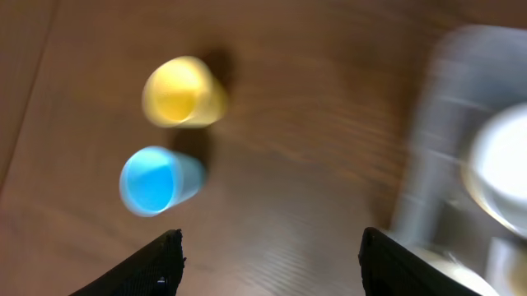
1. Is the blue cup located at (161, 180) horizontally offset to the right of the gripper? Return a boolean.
false
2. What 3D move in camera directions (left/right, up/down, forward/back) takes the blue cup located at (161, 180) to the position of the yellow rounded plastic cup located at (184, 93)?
right 30 mm, up 119 mm, forward 1 mm
